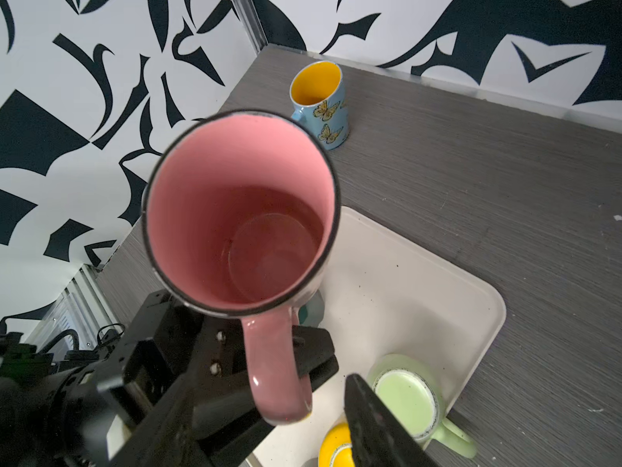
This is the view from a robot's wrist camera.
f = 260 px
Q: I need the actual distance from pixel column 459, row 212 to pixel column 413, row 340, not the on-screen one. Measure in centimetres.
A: Roughly 18.9 cm.
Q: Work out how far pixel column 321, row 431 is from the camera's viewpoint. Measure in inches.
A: Roughly 14.4 in.
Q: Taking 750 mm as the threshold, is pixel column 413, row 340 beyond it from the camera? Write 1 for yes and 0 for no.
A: 0
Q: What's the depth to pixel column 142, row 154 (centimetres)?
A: Roughly 60.0 cm.
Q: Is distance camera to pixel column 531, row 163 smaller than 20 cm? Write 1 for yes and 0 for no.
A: 0
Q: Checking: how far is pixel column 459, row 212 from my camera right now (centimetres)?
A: Roughly 42.6 cm.
